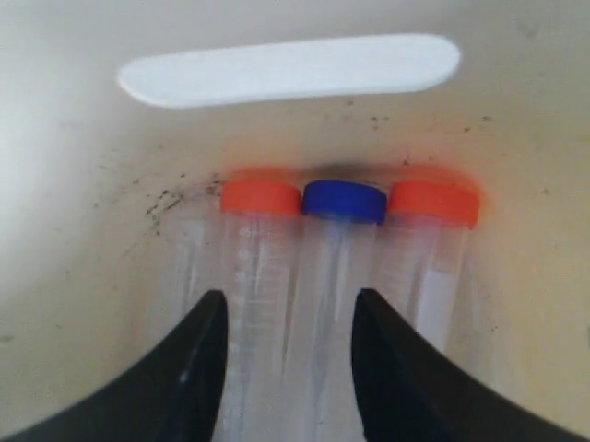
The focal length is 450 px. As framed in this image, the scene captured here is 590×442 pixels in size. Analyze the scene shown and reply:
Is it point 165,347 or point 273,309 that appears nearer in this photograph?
point 165,347

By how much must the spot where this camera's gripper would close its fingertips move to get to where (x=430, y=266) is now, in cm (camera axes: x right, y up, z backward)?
(5.4, 0.6, -5.9)

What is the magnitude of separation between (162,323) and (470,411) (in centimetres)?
15.3

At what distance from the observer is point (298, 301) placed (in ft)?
0.617

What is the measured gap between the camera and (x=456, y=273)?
18.1cm

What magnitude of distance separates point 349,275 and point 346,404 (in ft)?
0.166

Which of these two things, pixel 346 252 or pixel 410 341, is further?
pixel 346 252

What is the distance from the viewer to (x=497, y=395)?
0.073 m

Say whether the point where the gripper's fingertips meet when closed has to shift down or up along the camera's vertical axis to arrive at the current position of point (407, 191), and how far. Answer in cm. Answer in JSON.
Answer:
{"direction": "up", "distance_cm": 3.6}

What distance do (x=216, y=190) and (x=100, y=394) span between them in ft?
0.430

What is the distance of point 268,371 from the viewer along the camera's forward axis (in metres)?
0.187

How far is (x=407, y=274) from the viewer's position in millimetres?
181

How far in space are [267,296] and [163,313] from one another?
4.6 cm

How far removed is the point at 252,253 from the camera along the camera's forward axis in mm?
193

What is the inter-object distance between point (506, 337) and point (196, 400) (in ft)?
0.453

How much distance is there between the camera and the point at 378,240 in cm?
18.8

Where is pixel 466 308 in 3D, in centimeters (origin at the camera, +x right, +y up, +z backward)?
(6.9, -4.3, -18.2)

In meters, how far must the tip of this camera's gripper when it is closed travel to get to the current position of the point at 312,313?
0.068

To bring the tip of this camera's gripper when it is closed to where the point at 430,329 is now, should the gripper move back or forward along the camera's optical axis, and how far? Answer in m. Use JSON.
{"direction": "forward", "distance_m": 0.057}

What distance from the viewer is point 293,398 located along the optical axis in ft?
0.608

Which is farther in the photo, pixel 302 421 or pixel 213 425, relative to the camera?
pixel 302 421

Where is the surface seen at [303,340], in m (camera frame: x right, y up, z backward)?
(0.004, -0.057, -0.186)

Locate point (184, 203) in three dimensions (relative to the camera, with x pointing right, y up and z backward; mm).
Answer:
(-48, -1, -200)

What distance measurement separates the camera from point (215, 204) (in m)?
0.198

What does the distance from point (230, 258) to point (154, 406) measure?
0.127 meters
